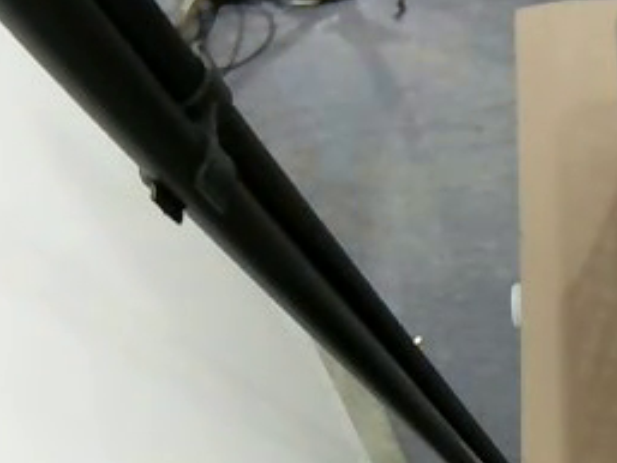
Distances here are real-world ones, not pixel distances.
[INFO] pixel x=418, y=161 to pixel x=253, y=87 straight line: 1.4 ft
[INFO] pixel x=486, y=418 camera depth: 4.5 ft
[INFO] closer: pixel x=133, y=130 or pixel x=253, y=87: pixel x=133, y=130
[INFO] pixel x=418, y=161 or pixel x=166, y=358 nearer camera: pixel x=166, y=358
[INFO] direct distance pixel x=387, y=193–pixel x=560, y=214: 3.5 ft
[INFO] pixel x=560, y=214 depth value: 1.7 ft
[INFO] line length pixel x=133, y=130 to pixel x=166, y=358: 1.8 ft
